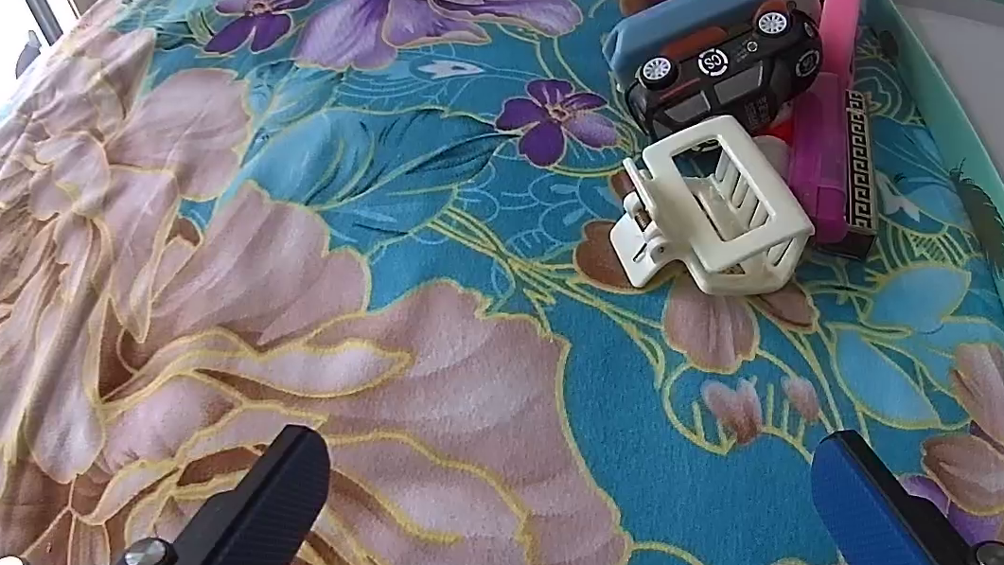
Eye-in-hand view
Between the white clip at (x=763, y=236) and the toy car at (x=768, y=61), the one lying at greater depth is the toy car.
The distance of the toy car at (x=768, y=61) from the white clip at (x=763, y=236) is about 6.6cm.
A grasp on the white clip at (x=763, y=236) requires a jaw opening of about 5.5cm.
